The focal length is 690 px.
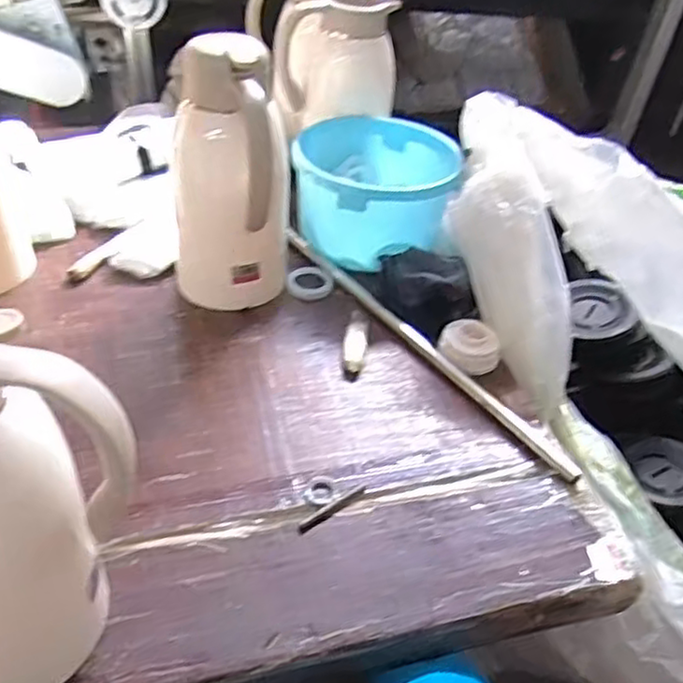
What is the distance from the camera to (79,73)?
1.20 meters

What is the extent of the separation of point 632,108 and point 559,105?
0.35 m

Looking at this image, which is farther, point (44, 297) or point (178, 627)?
point (44, 297)

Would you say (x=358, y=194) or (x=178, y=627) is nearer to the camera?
(x=178, y=627)

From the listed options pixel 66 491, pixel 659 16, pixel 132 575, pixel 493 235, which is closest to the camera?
pixel 66 491

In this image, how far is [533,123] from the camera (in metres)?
0.87

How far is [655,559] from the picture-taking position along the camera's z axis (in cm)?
62.5

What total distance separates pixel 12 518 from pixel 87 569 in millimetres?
92

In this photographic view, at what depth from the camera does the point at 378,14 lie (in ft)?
3.08

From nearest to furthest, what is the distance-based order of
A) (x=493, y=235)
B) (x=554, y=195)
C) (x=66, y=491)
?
(x=66, y=491), (x=493, y=235), (x=554, y=195)

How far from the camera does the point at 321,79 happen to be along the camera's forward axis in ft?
3.17

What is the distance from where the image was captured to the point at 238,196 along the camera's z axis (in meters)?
0.75

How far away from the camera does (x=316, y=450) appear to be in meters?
0.66

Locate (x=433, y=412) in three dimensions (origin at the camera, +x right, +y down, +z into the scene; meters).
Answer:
(0.095, 0.073, 0.715)

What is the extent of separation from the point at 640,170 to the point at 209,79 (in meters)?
0.48

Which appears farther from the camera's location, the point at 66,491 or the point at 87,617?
the point at 87,617

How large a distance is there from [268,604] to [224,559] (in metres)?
0.06

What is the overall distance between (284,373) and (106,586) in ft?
0.92

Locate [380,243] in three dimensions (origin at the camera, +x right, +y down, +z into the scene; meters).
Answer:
(0.048, -0.121, 0.861)

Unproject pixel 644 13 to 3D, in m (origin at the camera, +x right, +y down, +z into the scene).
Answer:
(0.955, -1.035, 2.190)

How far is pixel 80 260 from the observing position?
841 mm

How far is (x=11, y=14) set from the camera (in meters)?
1.10

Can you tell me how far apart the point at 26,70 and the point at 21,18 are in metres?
0.08
